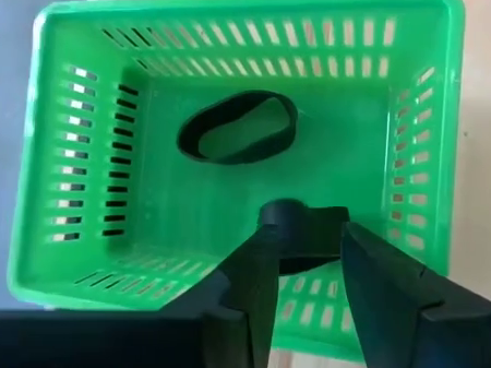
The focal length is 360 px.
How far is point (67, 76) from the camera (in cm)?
14.1
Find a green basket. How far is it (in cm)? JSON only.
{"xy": [134, 214], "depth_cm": 17.7}
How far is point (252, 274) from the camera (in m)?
0.071
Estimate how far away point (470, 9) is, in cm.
15.4
